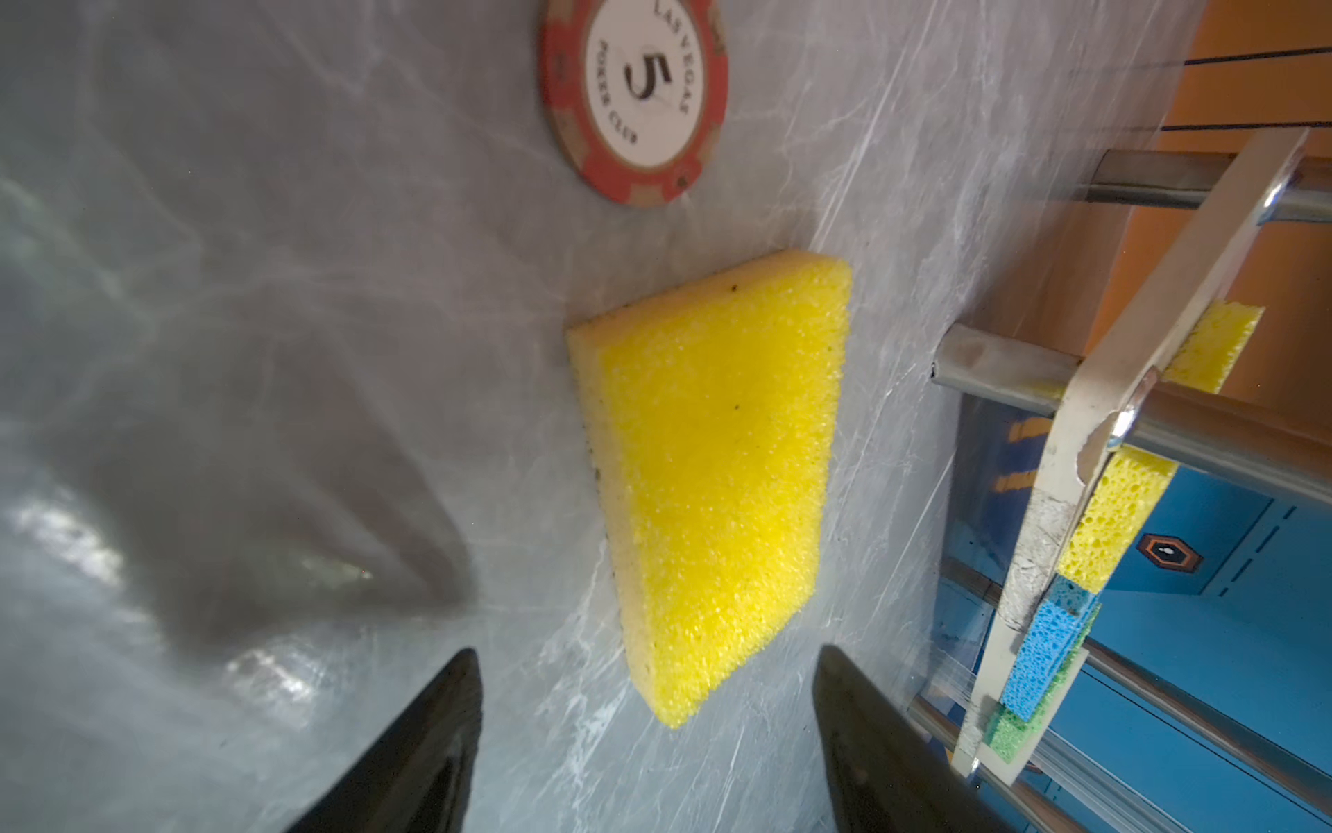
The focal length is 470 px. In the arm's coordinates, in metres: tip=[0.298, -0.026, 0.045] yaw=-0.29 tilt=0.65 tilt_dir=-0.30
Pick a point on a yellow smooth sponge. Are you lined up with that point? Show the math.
Yellow smooth sponge: at (710, 368)
Where the gripper would land if it went straight down: (562, 572)
Gap right in the picture ≈ 0.028 m
Gap up in the picture ≈ 0.051 m
Picture right, in the arm's axes = (cos(yaw), sin(yaw)) = (cos(-0.29), sin(-0.29)) = (0.958, -0.286)
Picture up, in the arm's axes = (-sin(yaw), cos(yaw)) = (0.286, 0.958)
Move = gap right × picture right + gap up × picture up = 0.028 × (0.958, -0.286) + 0.051 × (0.286, 0.958) = (0.041, 0.041) m
Target = tip + move = (0.298, -0.026) + (0.041, 0.041) = (0.339, 0.015) m
Distance to move = √(0.041² + 0.041²) = 0.058 m
Lined up (within 0.02 m)? 0.058 ≥ 0.02, so no
